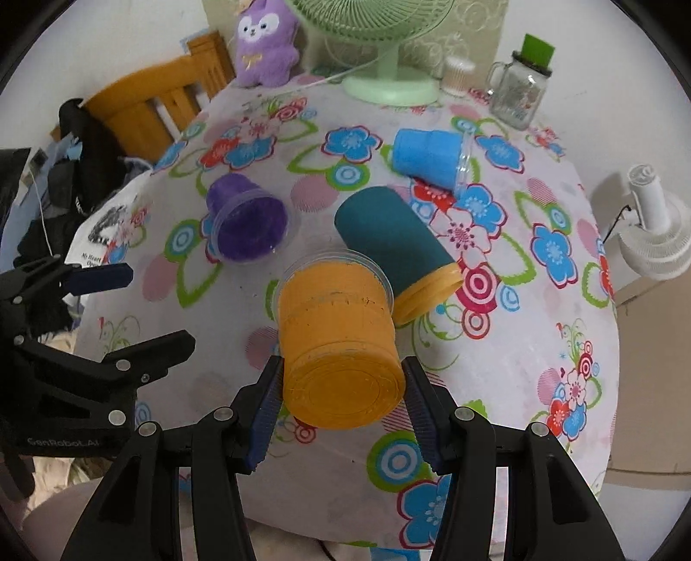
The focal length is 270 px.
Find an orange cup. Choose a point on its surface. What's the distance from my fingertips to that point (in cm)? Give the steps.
Where the fingertips would meet: at (345, 368), depth ≈ 12.9 cm
Orange cup: at (344, 378), depth ≈ 10.4 cm
Forward = object depth − fingertip depth = 10.4 − 12.9 = -2.5 cm
Right of the fingertips ≈ -0.1 cm
Down from the fingertips ≈ -0.3 cm
Distance = √(forward² + right² + down²) = √((-2.5)² + (-0.1)² + (-0.3)²) = 2.5 cm
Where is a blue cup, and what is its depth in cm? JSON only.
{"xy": [435, 156], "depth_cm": 22.6}
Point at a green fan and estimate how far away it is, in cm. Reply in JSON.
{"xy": [375, 82], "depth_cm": 33.8}
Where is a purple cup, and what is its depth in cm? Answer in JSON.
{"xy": [250, 221], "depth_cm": 21.9}
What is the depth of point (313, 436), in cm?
19.3
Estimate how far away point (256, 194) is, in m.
0.188
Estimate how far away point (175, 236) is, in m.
0.267
